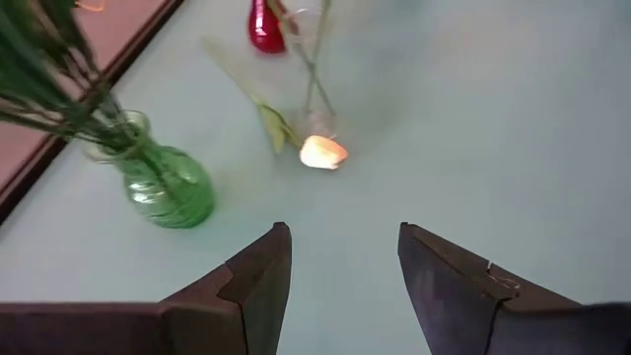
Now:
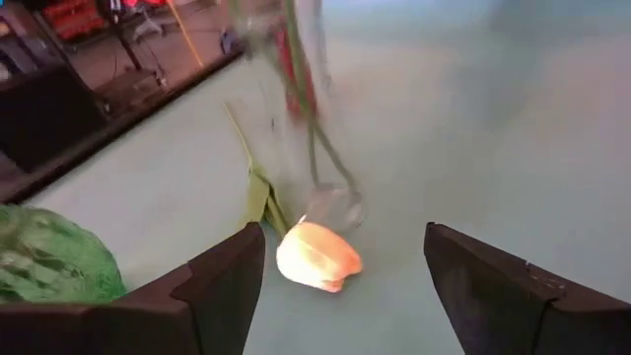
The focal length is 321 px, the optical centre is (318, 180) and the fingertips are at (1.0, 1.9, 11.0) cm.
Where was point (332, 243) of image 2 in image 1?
[329, 144]
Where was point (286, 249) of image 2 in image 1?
[307, 152]
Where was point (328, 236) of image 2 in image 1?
[326, 141]
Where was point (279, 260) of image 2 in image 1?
[303, 158]
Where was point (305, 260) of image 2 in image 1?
[319, 155]
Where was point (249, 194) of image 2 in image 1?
[266, 122]
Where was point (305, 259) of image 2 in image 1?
[319, 155]
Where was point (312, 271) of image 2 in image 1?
[323, 160]
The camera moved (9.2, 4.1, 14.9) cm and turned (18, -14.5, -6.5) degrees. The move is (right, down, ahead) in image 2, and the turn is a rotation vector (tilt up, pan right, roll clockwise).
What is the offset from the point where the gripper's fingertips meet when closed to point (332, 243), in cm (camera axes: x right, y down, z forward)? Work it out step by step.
Match in image 1: (329, 144)
Lens distortion: small
Corrected for the turn = (329, 144) rotated by (-18, 14.5, 6.5) degrees = (413, 253)
Disparity in x = 413 - 332 = 81 px
Pixels from centre = 413 - 318 = 95 px
Depth = (focal length · move right - pixels from centre · move ahead) / disparity = (321 · 9.2 - 95 · 14.9) / 81 = (2953.2 - 1415.5) / 81 = 1537.7 / 81 = 19.0 cm
Right of the camera = (x - centre x) · depth / focal length = (332 - 318) · 19.0 / 321 = 0.8 cm
Down from the camera = (y - centre y) · depth / focal length = (243 - 180) · 19.0 / 321 = 3.7 cm
From the fingertips = (right, down, depth) - fingertips = (0.8, 3.7, 19.0) - (1.0, 1.9, 11.0) = (-0.2, 1.8, 8.0) cm
If I closed now, would that point be between the fingertips? no
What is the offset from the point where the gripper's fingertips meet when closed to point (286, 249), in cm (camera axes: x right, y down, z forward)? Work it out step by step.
Match in image 1: (307, 152)
Lens distortion: small
Corrected for the turn = (307, 152) rotated by (-18, 14.5, 6.5) degrees = (388, 259)
Disparity in x = 388 - 286 = 102 px
Pixels from centre = 388 - 318 = 70 px
Depth = (focal length · move right - pixels from centre · move ahead) / disparity = (321 · 9.2 - 70 · 14.9) / 102 = (2953.2 - 1043) / 102 = 1910.2 / 102 = 18.7 cm
Right of the camera = (x - centre x) · depth / focal length = (286 - 318) · 18.7 / 321 = -1.9 cm
Down from the camera = (y - centre y) · depth / focal length = (249 - 180) · 18.7 / 321 = 4.0 cm
From the fingertips = (right, down, depth) - fingertips = (-1.9, 4.0, 18.7) - (1.0, 1.9, 11.0) = (-2.9, 2.1, 7.7) cm
If I closed now, would that point be between the fingertips? no
